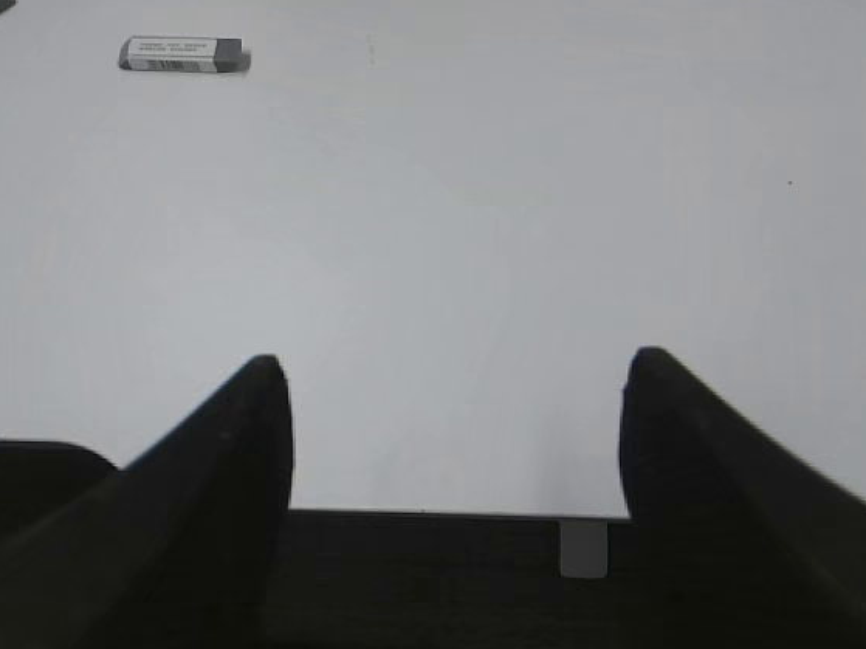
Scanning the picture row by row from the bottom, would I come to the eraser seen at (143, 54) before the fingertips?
no

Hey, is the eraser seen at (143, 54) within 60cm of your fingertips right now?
yes

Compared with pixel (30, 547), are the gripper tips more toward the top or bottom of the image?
top

